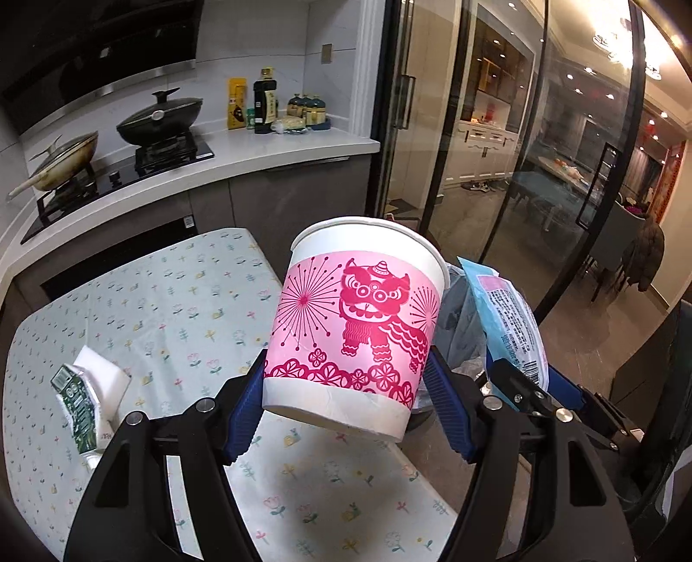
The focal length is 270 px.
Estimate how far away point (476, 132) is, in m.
0.594
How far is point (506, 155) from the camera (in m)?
0.549
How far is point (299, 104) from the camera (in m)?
0.930
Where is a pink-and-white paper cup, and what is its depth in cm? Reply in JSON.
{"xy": [363, 285], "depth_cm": 9.4}
